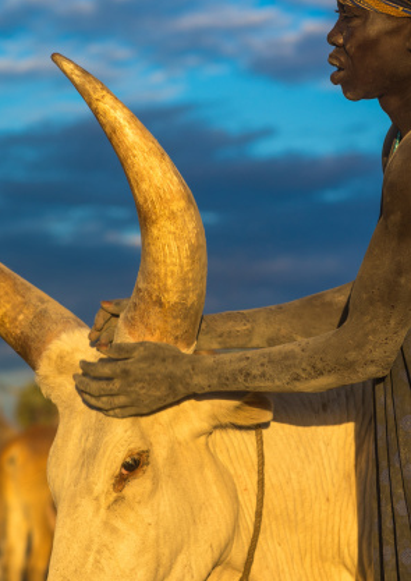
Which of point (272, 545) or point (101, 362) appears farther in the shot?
point (272, 545)

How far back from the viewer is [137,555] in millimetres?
2797

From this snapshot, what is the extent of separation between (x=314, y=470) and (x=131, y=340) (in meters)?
0.82

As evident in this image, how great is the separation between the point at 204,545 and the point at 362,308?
2.87 feet

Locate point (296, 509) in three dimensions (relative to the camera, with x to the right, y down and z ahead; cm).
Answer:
(28, 69, 329)

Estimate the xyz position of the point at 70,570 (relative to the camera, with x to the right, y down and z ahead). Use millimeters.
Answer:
(-350, 727, 2737)

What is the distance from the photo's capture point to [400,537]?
2697mm

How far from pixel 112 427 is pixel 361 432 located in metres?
0.94

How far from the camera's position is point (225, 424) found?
120 inches

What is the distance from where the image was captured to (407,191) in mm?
2510

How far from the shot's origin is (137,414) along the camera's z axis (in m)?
2.76

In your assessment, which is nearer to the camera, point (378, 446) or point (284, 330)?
point (378, 446)

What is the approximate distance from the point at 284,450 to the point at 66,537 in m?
0.83

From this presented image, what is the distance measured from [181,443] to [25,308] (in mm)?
659

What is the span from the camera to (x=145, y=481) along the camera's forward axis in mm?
2851

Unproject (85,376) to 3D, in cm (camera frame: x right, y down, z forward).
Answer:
(-32, 23, 279)

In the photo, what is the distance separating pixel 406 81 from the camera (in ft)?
9.47

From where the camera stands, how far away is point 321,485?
130 inches

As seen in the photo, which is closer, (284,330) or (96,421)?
(96,421)

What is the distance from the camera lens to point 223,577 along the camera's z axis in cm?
320

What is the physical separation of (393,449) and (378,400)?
0.18 m
